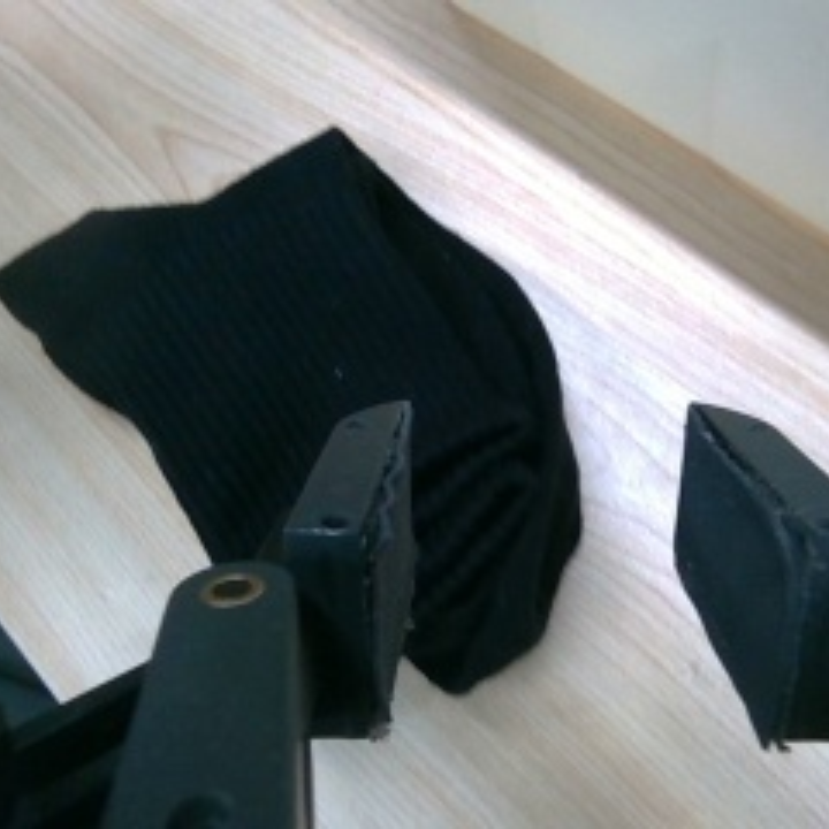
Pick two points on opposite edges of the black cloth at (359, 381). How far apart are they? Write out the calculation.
Physical size: about 9.7 cm
Opposite edges: (190, 520), (495, 271)
Size in pixels = sqrt((495 - 190)^2 + (520 - 271)^2) = 394 px
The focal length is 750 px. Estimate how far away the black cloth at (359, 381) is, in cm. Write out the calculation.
Depth = focal length * physical size / size in pixels = 750 * 9.7 / 394 = 18.5 cm
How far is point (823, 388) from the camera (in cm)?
17.3
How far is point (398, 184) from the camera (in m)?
0.211
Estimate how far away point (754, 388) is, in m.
0.176
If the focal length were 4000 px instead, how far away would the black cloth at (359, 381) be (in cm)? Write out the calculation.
Depth = focal length * physical size / size in pixels = 4000 * 9.7 / 394 = 98.5 cm
